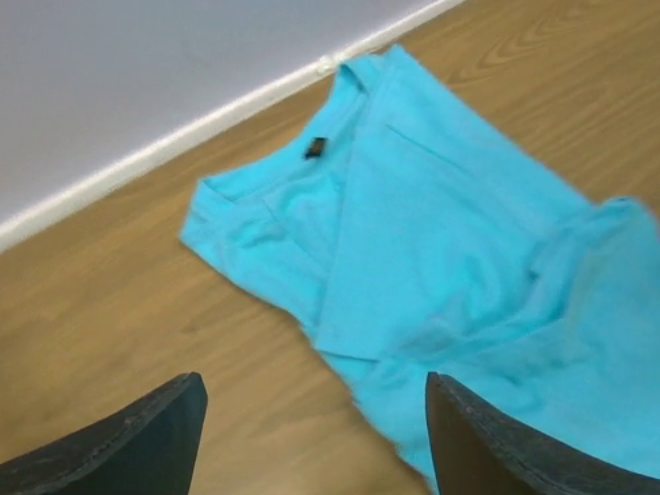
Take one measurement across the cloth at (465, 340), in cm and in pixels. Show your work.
Real span ≈ 22.8 cm
Edges: (377, 430), (603, 203)
Apparent span = √((603 - 377)² + (430 - 203)²) = 320 px
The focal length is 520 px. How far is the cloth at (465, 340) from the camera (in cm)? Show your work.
Depth = focal length × real span / apparent span = 520 × 22.8 / 320 = 37.0 cm
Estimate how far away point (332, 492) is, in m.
0.344
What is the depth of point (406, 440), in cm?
34.5
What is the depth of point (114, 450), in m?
0.090
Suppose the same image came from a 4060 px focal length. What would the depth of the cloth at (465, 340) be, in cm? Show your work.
Depth = focal length × real span / apparent span = 4060 × 22.8 / 320 = 289.3 cm
